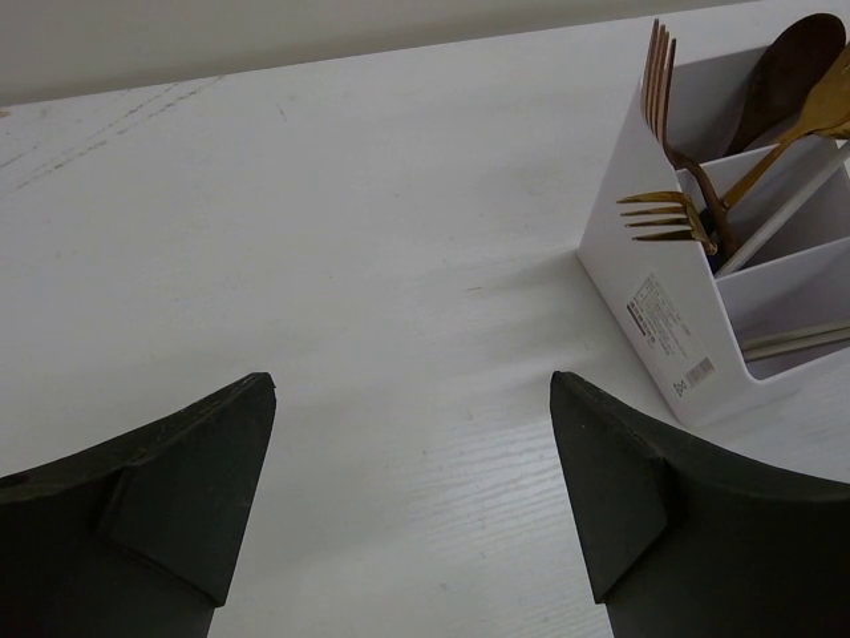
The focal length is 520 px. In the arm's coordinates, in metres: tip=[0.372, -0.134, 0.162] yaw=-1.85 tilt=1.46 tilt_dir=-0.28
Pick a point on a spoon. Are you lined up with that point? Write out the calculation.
Spoon: pixel (793, 60)
Spot straight below the gripper: (414, 510)
Gap right in the picture: about 0.187 m
Gap up in the picture: about 0.181 m
Picture right, in the arm's axes = (cos(yaw), sin(yaw)) = (cos(-1.85), sin(-1.85)) = (-0.276, -0.961)
Picture up, in the arm's axes = (-sin(yaw), cos(yaw)) = (0.961, -0.276)
Move = gap right * picture right + gap up * picture up = 0.187 * (-0.276, -0.961) + 0.181 * (0.961, -0.276) = (0.122, -0.230) m
New position = tip + move = (0.372, -0.134) + (0.122, -0.230) = (0.494, -0.364) m
Length of the move = sqrt(0.122^2 + (-0.230)^2) = 0.260 m
Lined up (within 0.02 m)? 0.260 >= 0.02, so no
